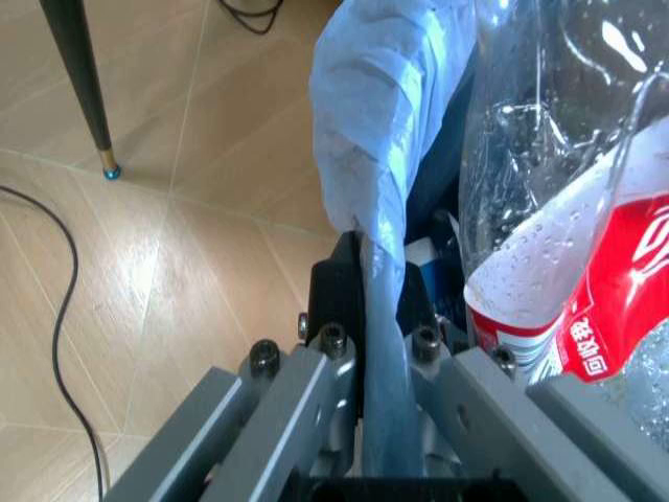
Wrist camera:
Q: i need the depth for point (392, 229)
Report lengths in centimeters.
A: Around 11.4 cm
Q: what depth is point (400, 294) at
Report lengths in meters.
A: Around 0.112 m
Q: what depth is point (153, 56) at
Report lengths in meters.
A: Around 0.787 m
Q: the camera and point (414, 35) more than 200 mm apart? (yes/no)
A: No
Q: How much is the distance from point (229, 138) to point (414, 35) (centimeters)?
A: Around 76.3 cm
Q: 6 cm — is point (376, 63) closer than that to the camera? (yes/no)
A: No
